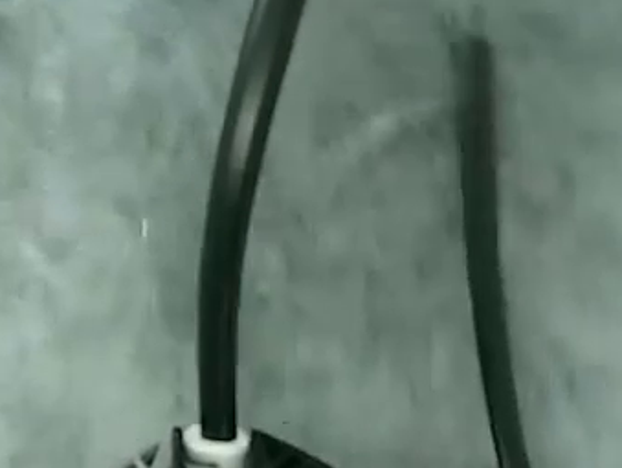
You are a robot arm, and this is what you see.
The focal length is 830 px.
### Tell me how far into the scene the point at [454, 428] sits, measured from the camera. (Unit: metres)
0.146 metres

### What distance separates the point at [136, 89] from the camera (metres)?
0.131 metres

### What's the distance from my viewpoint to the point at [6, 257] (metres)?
0.132 metres

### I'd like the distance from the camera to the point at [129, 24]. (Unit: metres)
0.129 metres

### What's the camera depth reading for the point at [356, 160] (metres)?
0.137 metres

